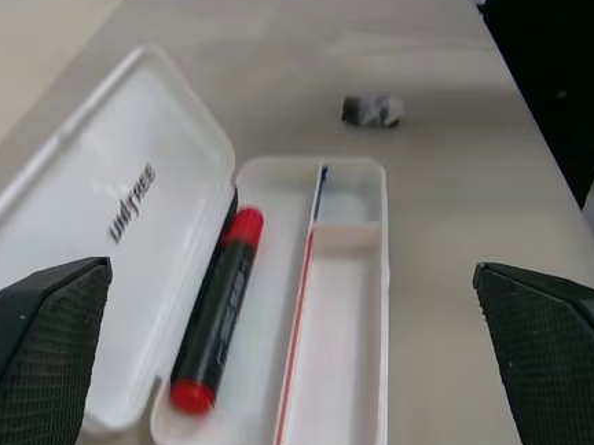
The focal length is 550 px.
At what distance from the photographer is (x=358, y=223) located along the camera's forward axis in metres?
0.274

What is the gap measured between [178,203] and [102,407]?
0.341 feet

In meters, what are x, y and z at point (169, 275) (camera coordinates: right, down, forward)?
(-0.054, 0.022, 0.226)

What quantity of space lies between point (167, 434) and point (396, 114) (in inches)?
10.16

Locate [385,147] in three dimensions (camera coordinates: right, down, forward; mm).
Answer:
(53, -45, 340)

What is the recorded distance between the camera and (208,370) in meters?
0.190

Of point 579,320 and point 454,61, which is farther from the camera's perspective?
point 454,61

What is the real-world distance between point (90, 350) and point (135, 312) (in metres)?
0.114

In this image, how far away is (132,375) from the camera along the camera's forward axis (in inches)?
7.39

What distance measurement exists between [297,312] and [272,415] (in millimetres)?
50

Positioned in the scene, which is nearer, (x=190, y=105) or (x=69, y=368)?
(x=69, y=368)

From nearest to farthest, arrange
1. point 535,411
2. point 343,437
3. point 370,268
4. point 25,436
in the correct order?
point 25,436 → point 535,411 → point 343,437 → point 370,268

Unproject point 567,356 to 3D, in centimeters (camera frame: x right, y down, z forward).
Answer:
(3.7, 1.8, 7.6)

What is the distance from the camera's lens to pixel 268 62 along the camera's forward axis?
454 mm

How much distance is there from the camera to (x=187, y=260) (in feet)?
0.776

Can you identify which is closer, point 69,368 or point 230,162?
point 69,368

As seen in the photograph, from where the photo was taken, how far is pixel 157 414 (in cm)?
17.7

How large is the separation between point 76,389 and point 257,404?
4.78 inches

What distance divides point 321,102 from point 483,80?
0.389 ft

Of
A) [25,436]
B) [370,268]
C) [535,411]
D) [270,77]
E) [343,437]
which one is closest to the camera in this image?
[25,436]

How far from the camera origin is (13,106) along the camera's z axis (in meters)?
0.421

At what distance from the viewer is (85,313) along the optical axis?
8.9cm

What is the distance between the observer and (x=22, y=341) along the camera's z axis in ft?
0.210
